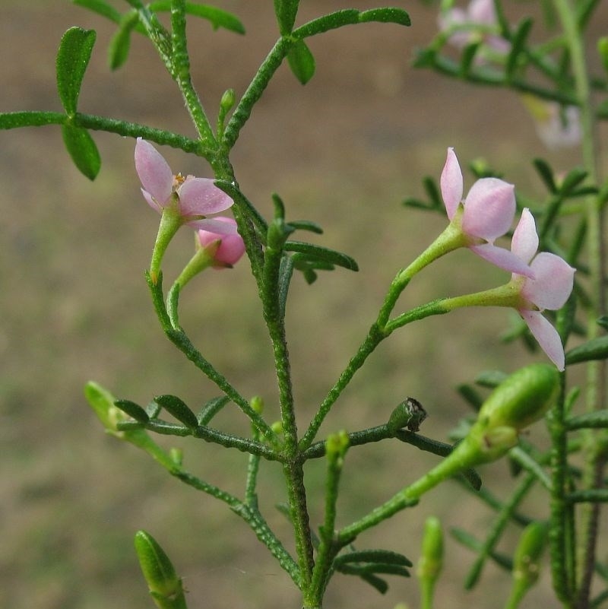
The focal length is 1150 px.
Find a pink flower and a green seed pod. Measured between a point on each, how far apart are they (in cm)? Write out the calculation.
Pink flower: pixel (541, 287), depth ≈ 7.9 cm
Green seed pod: pixel (520, 398), depth ≈ 7.1 cm
Gap in the image plane ≈ 0.8 cm
Depth gap = 7.9 − 7.1 = 0.8 cm
Straight-line distance = √(gap in the image plane² + depth gap²) = √(0.8² + 0.8²) = 1.1 cm
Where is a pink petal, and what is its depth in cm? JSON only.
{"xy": [451, 183], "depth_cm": 7.7}
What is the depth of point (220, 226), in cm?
8.2
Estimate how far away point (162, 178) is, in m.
0.08
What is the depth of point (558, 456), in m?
0.10
